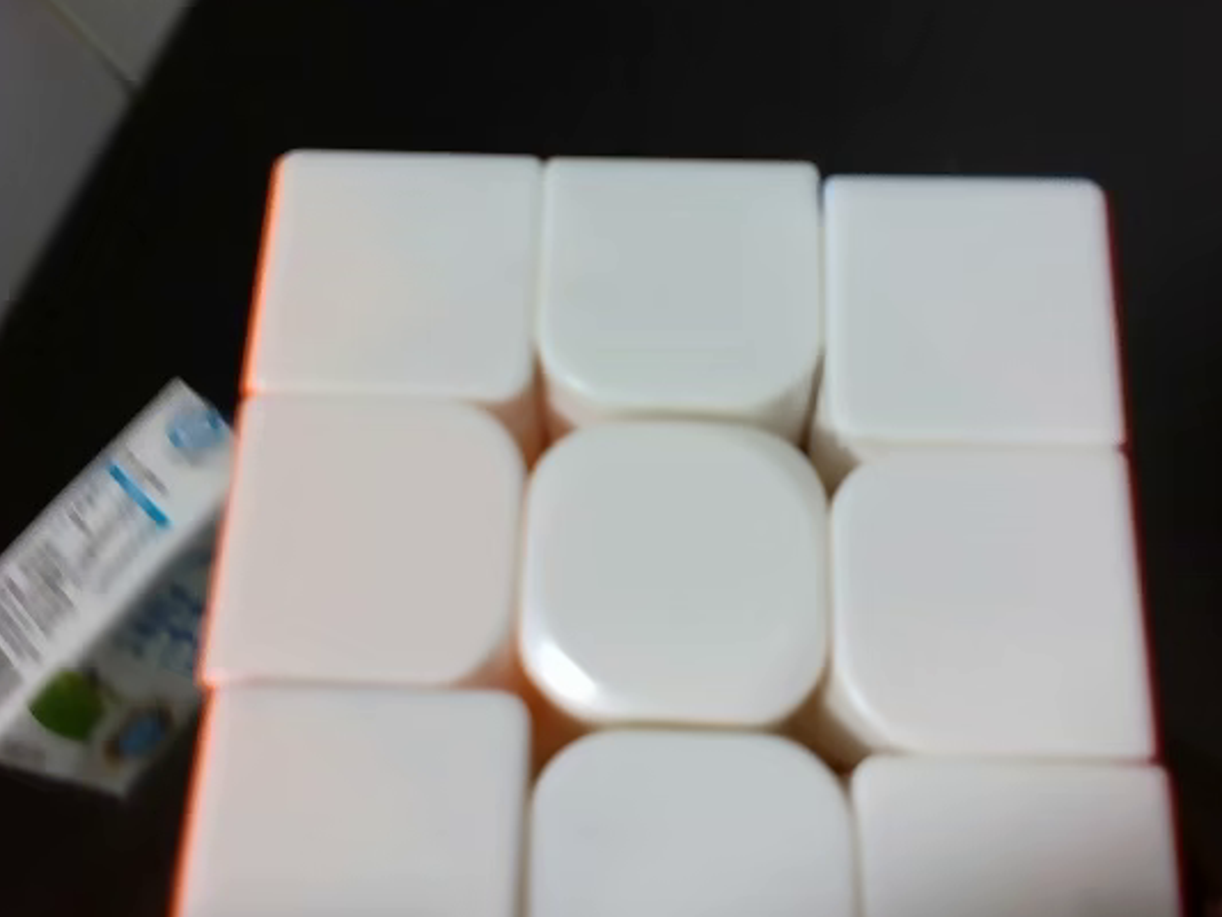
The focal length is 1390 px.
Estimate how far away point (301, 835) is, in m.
0.076
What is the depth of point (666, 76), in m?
0.468
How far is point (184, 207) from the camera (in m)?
0.510
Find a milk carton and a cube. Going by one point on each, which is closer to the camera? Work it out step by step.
Milk carton: pixel (81, 629), depth ≈ 36.2 cm
Cube: pixel (677, 574), depth ≈ 8.1 cm
Depths: 8.1 < 36.2
Closer: cube
